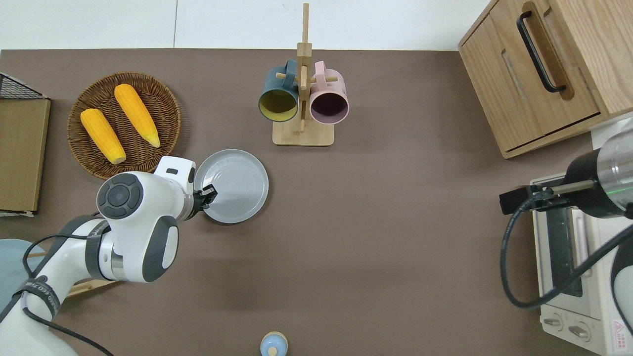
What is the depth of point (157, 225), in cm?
54.1
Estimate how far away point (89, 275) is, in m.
0.540
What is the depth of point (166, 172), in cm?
65.3
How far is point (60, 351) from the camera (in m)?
0.386
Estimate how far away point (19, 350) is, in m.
0.374
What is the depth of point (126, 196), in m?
0.501
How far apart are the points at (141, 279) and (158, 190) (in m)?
0.141
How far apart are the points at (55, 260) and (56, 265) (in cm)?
0.9
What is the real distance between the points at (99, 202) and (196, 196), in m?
0.222
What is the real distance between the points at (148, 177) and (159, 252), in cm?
12.0
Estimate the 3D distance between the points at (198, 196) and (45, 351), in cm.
38.0
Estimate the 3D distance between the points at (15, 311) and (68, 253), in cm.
10.3
